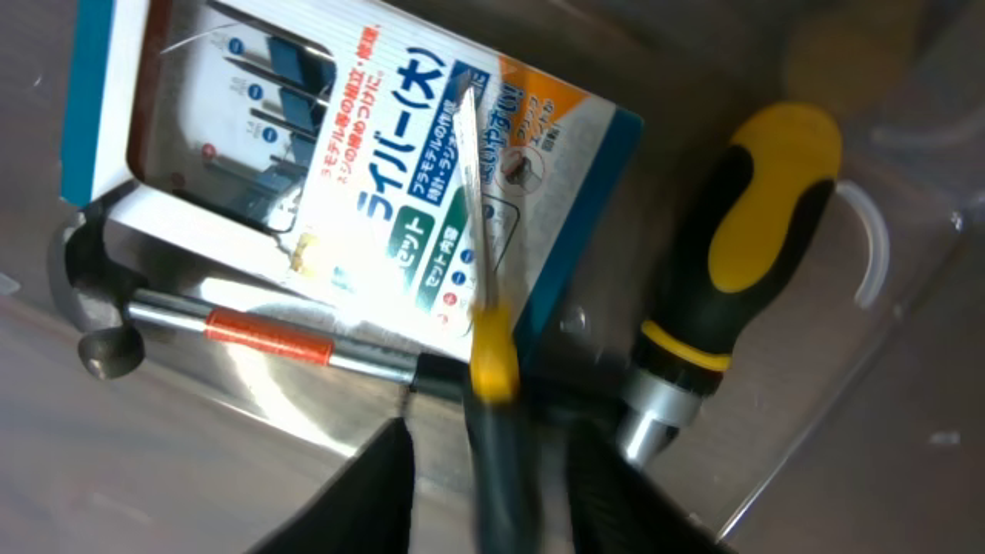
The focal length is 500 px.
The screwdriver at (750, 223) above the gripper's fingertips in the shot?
yes
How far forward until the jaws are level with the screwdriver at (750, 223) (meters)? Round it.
around 0.04 meters
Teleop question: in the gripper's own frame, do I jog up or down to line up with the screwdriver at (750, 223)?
up
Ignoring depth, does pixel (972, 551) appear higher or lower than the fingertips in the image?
lower
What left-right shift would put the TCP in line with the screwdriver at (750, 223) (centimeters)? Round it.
6 centimeters to the right
